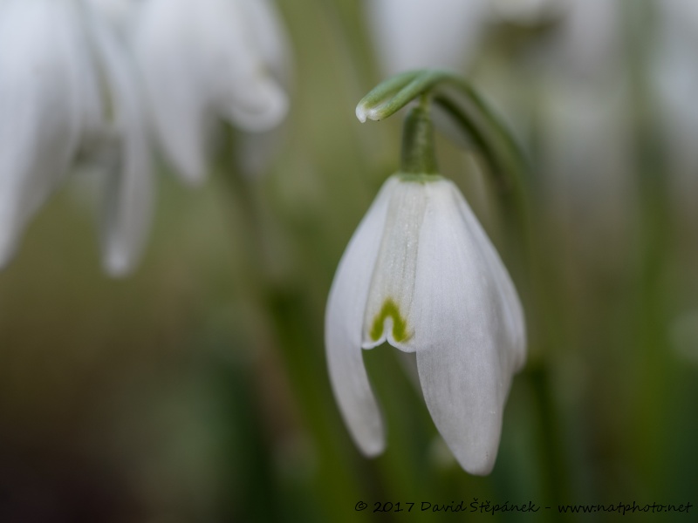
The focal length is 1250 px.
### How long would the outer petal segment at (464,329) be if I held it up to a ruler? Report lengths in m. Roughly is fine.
Approximately 0.02 m.

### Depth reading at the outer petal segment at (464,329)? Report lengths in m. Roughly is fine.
Approximately 0.08 m.

